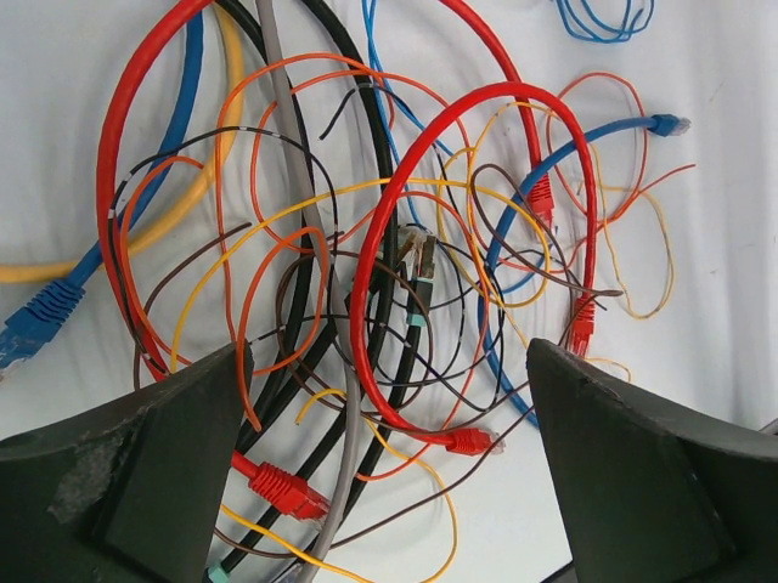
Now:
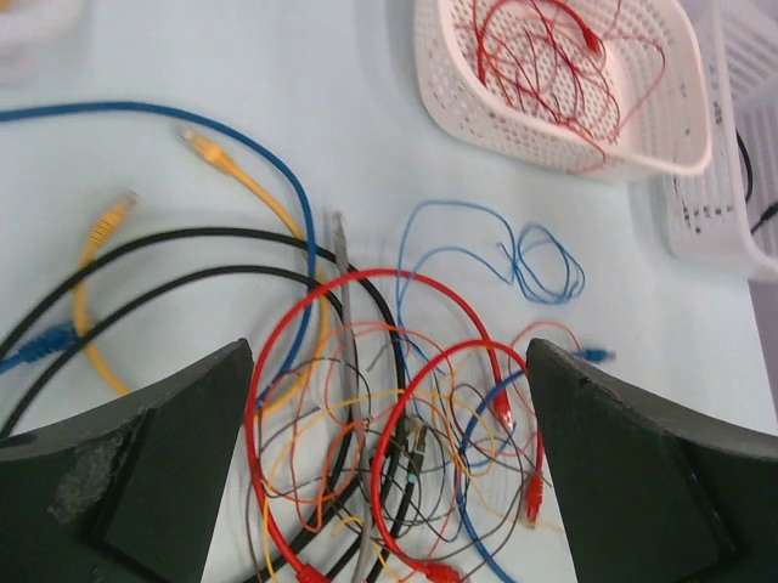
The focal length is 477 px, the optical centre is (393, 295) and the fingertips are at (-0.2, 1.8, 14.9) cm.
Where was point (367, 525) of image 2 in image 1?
[353, 396]
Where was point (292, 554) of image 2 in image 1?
[239, 456]
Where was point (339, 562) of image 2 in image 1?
[316, 452]
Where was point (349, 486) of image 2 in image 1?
[317, 342]
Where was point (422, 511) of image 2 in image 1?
[434, 366]
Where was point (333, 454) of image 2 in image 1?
[286, 296]
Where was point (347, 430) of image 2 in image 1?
[303, 256]
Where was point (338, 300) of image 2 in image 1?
[251, 16]
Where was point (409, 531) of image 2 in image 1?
[416, 395]
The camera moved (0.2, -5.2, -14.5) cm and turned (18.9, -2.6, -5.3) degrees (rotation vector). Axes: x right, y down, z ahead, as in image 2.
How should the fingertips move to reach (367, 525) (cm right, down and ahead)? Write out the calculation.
In image 1: (353, 396)
Lens distortion: small
Without the rotation = (353, 396) rotated by (-18.9, 2.6, 5.3) degrees = (353, 575)
Parallax in y = 575 - 525 = 50 px
Pixels from centre = 575 - 295 = 280 px
Depth = (focal length × move down - pixels from centre × move ahead) / parallax = (477 × (-5.2) - 280 × (-14.5)) / 50 = (-2480.4 - (-4060)) / 50 = 1579.6 / 50 = 31.6 cm
Right of the camera ≈ -1.7 cm
Down from the camera ≈ 15.4 cm
Offset = (right, down, depth) - fingertips = (-1.7, 15.4, 31.6) - (-0.2, 1.8, 14.9) = (-1.5, 13.6, 16.7) cm
Is that point where the fingertips would close? no
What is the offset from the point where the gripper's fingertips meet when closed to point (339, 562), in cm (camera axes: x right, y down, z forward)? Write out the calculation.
In image 1: (316, 452)
Lens distortion: small
Without the rotation = (316, 452) rotated by (-18.9, 2.6, 5.3) degrees = (301, 644)
Parallax in y = 644 - 562 = 82 px
Pixels from centre = 644 - 295 = 349 px
Depth = (focal length × move down - pixels from centre × move ahead) / parallax = (477 × (-5.2) - 349 × (-14.5)) / 82 = (-2480.4 - (-5060.5)) / 82 = 2580.1 / 82 = 31.5 cm
Right of the camera ≈ -3.6 cm
Down from the camera ≈ 17.9 cm
Offset = (right, down, depth) - fingertips = (-3.6, 17.9, 31.5) - (-0.2, 1.8, 14.9) = (-3.4, 16.1, 16.6) cm
Is that point where the fingertips would close? no
